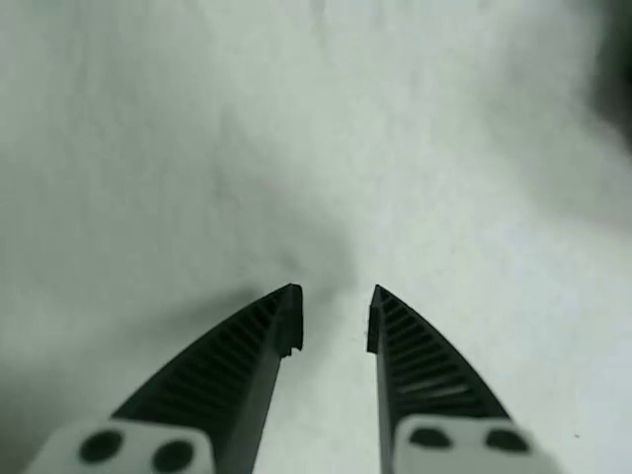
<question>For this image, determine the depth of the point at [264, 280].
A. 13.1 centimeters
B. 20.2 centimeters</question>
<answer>A.</answer>
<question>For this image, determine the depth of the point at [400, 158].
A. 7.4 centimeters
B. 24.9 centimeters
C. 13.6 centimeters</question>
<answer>C.</answer>
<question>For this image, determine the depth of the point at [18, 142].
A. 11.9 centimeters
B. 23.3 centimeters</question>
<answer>A.</answer>
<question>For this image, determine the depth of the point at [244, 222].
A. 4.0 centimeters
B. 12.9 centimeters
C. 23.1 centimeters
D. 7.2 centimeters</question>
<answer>B.</answer>
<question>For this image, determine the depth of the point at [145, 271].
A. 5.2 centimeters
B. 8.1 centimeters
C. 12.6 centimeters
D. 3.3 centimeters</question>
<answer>C.</answer>
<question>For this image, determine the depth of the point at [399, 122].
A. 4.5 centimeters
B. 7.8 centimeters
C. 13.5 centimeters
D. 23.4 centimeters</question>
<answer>C.</answer>
